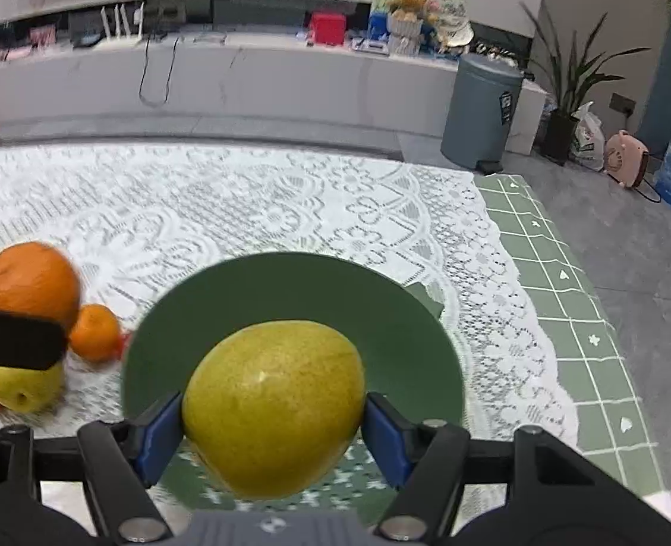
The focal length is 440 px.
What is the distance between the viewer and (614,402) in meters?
0.348

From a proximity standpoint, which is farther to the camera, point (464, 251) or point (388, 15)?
point (388, 15)

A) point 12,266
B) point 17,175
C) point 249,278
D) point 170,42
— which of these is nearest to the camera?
point 12,266

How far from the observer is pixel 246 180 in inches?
21.43

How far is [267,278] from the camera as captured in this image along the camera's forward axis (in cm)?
31.4

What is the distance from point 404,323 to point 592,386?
22.0cm

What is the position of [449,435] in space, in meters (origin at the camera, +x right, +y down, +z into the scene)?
(0.026, 0.036, 0.094)

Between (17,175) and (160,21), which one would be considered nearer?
(17,175)

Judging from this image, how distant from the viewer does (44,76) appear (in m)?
1.521

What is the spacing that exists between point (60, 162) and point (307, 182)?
37.1 centimetres

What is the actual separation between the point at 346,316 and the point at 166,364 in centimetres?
13.2

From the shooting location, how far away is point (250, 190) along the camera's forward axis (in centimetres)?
52.9

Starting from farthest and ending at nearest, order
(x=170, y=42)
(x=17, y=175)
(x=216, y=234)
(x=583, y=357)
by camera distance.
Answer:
(x=170, y=42), (x=17, y=175), (x=216, y=234), (x=583, y=357)

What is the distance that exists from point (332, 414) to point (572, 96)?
2.079 metres

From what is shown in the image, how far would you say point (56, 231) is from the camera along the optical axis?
431mm

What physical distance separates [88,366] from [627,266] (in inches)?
62.71

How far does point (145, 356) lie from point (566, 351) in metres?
0.371

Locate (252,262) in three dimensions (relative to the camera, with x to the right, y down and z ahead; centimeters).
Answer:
(-5.8, -0.7, 30.7)

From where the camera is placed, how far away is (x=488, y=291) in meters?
0.442

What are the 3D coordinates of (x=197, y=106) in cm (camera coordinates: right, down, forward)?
(-55.0, -69.1, 168.3)

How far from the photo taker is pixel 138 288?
38.4 centimetres

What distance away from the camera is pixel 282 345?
0.406 ft
